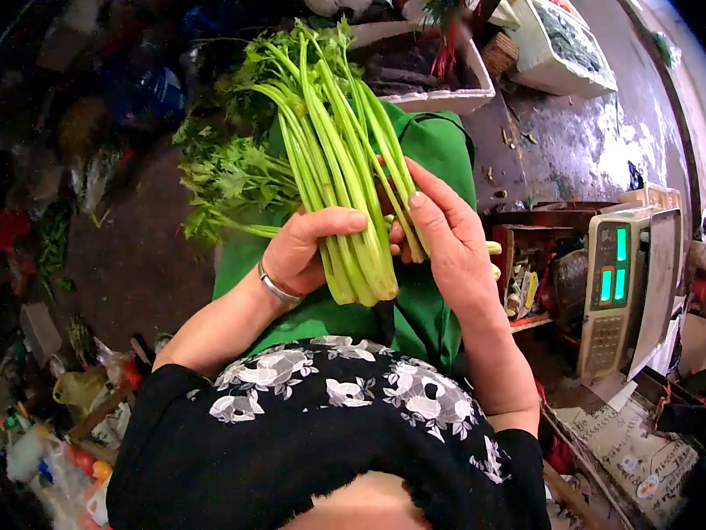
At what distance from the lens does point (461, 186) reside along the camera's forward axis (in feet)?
1.022

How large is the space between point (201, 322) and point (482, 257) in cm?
28.5

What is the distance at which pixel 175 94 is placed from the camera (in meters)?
0.552

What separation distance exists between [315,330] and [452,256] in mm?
165

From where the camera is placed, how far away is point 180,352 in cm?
25.4

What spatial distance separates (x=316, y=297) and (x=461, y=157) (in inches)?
10.18

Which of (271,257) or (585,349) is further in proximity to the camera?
(585,349)

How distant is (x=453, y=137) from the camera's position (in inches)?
12.59

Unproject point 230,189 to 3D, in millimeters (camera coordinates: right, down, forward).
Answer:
(-137, -85, 275)

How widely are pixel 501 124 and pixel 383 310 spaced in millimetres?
815

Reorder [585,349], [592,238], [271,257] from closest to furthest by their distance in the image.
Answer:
1. [271,257]
2. [592,238]
3. [585,349]

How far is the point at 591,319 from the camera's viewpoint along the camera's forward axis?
348 mm

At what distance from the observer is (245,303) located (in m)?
0.258

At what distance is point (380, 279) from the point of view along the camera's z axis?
22.8 centimetres

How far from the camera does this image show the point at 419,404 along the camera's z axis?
0.196 m

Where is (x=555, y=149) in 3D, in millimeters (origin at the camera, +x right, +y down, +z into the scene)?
(886, -504, 857)

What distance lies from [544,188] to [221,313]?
1203 mm

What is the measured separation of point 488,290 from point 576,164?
1.256 meters

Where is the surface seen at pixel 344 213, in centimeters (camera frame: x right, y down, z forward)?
(-0.7, -4.2, 21.7)

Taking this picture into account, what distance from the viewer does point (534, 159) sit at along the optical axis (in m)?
0.873

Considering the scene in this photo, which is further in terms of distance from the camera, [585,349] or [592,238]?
[585,349]

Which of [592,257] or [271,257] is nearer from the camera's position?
[271,257]

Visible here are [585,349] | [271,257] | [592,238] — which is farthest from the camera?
[585,349]
